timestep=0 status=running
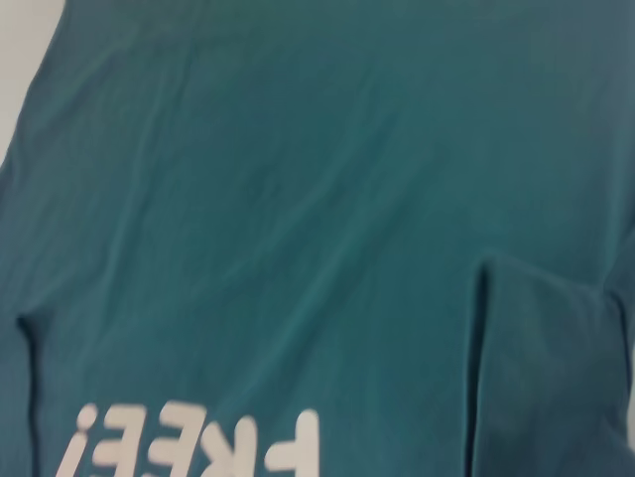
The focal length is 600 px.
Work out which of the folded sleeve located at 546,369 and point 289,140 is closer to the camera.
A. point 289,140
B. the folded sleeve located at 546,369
B. the folded sleeve located at 546,369

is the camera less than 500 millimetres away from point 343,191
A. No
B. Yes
B. Yes

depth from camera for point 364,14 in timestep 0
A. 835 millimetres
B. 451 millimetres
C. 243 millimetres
B. 451 millimetres

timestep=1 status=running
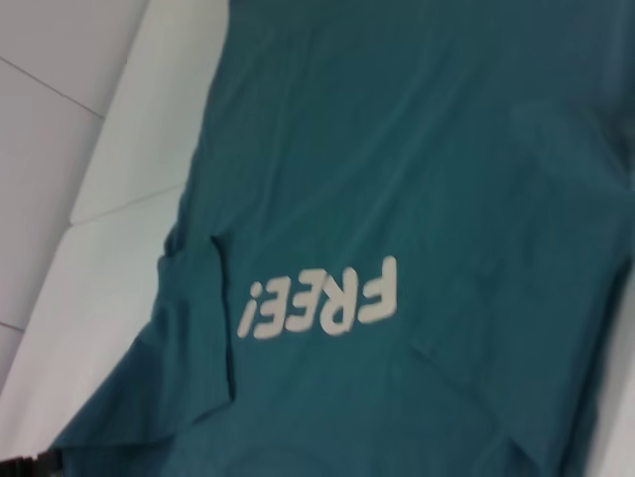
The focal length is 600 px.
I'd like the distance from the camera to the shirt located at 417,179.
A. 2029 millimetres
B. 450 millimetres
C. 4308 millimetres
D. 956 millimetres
B. 450 millimetres

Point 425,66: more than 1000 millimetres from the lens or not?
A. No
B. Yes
A. No

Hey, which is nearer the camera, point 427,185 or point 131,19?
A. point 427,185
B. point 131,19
A. point 427,185

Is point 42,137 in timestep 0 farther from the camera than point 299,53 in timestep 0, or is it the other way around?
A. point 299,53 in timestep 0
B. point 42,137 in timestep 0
B. point 42,137 in timestep 0

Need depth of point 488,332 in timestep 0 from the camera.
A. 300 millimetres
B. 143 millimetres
A. 300 millimetres

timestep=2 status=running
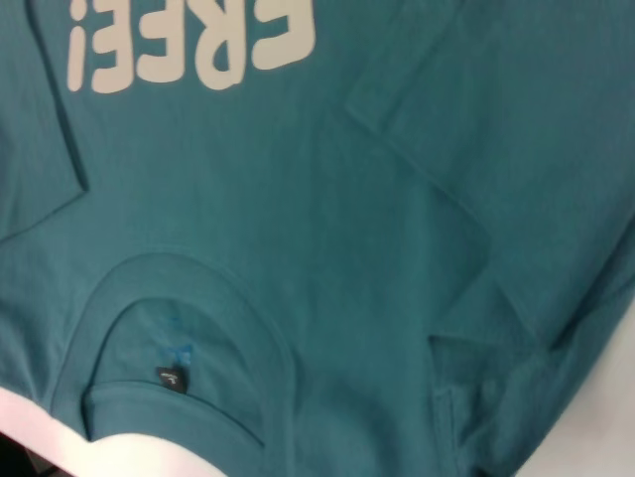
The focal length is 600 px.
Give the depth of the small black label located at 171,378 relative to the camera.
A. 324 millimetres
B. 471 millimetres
A. 324 millimetres

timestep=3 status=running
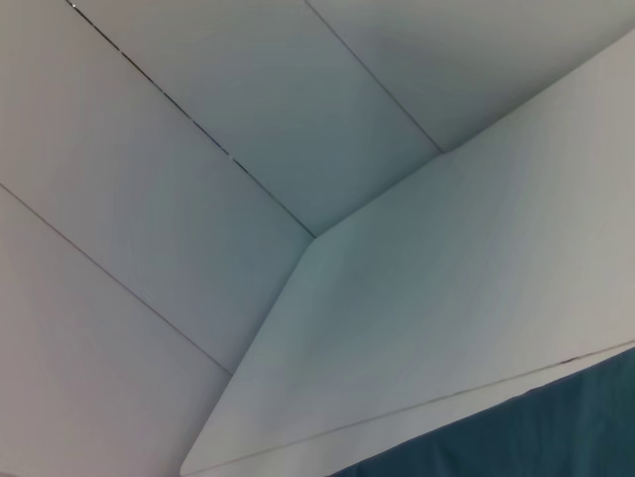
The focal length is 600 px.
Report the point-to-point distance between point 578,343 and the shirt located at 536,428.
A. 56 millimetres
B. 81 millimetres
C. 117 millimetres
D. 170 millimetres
B. 81 millimetres

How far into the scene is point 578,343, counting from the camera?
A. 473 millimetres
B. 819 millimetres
A. 473 millimetres

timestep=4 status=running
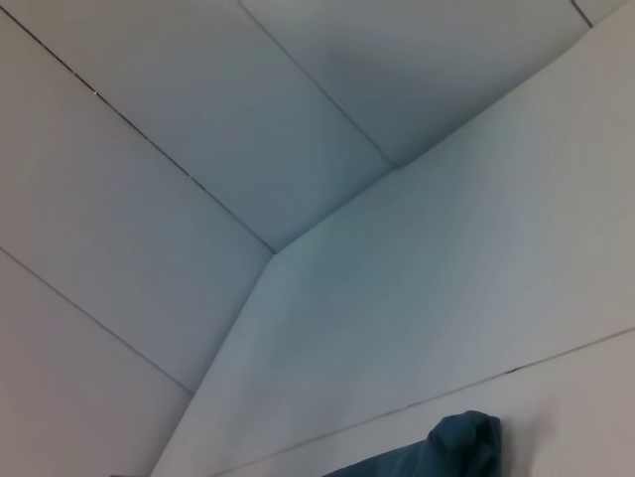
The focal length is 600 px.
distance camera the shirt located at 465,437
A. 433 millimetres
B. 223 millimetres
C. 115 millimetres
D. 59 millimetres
A. 433 millimetres

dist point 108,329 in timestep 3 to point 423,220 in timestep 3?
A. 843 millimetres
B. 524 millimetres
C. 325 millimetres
B. 524 millimetres

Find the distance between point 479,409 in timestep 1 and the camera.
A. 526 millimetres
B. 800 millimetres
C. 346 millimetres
C. 346 millimetres

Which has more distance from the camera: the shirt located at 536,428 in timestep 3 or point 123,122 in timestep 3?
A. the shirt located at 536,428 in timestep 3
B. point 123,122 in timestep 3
B. point 123,122 in timestep 3

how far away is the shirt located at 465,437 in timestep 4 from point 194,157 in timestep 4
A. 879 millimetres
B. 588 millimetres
A. 879 millimetres

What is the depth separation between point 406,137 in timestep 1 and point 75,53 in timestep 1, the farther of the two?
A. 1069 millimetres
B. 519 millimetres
B. 519 millimetres

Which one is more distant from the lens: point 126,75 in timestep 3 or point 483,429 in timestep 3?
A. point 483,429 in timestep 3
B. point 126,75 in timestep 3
B. point 126,75 in timestep 3

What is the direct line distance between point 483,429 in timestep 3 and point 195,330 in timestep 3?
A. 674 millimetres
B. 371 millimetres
A. 674 millimetres

